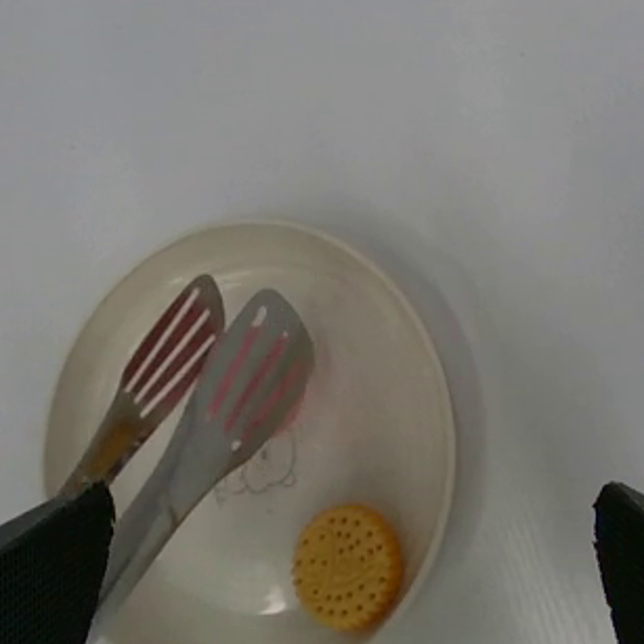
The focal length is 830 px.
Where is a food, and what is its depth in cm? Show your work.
Position in the image: (351, 559)
Edge pixels: (348, 506), (348, 630)
Size in the image = 630 − 506 = 124 px
Real size ≈ 4.6 cm
Depth = focal length × real size ÷ size in the image = 830 × 4.6 ÷ 124 = 30.8 cm
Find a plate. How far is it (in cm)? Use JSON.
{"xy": [215, 621], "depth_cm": 35.2}
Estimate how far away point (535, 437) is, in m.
0.31
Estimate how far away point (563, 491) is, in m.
0.31
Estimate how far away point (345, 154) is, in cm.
36.2
